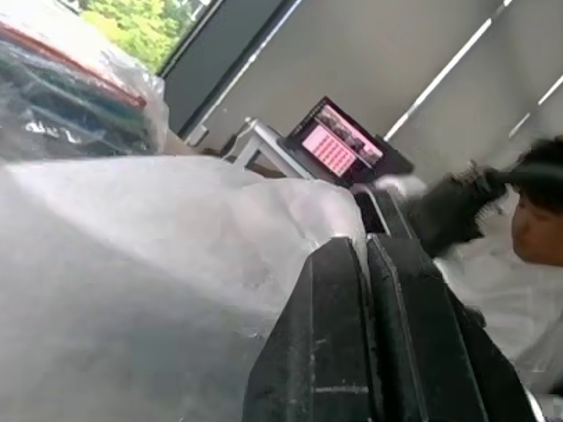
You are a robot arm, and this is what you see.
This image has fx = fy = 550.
- What's the depth to pixel (14, 235) in millimetres?
- 86mm from the camera.
- Which is at a greater distance from the camera, pixel (137, 132) or pixel (509, 289)?
- That's pixel (509, 289).
- What's the length of the vector from pixel (21, 256) to the person at (533, 288) in millimetres?
- ~912mm
- How far does the camera sit from pixel (144, 74) in millimetres?
- About 622mm.
- Which object lies further away from the lens, pixel (326, 275) or the person at (533, 288)?
- It would be the person at (533, 288).
